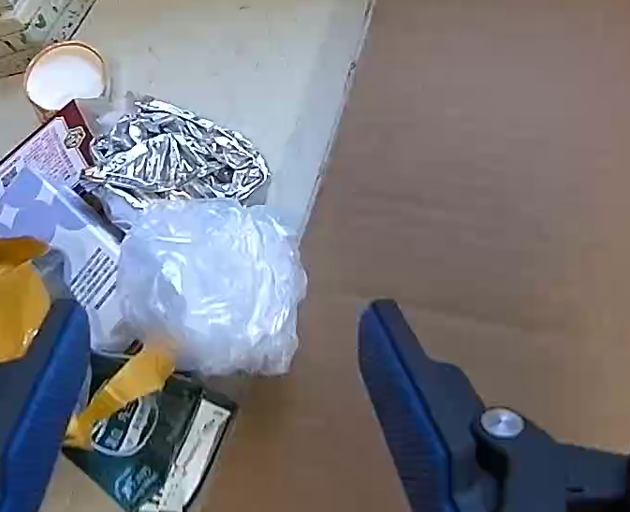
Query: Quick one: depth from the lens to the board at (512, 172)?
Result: 0.215 metres
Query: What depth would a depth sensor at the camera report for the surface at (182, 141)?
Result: 0.233 metres
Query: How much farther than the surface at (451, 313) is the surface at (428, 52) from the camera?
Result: 0.043 metres
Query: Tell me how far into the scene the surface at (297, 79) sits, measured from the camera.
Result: 0.277 metres
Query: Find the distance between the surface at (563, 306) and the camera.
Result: 0.192 metres
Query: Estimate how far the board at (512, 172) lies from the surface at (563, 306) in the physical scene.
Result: 0.057 metres
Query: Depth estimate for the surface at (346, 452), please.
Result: 0.194 metres
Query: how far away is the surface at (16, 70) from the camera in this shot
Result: 0.357 metres
